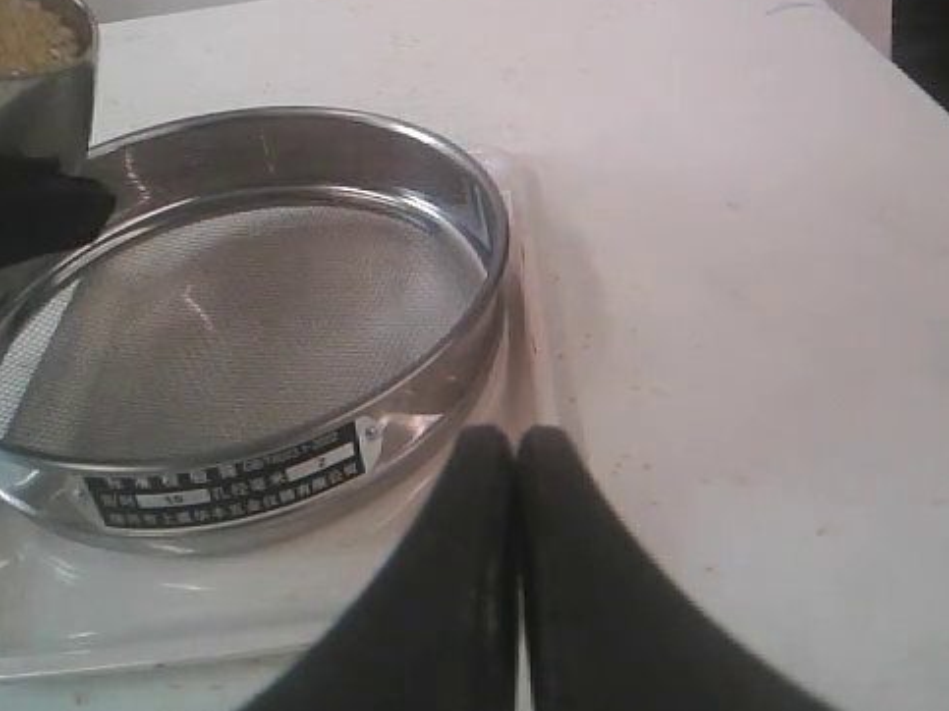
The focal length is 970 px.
If the gripper moves 30 centimetres straight forward, do its fingertips undershoot the position level with the white tray near [107, 625]? (Y/N)
N

Is the sieve near [264, 484] to the left or right of the white tray near [107, 625] in the image?
right

In the image, should the white tray near [107, 625] move up or down to reach the sieve near [264, 484]?
up

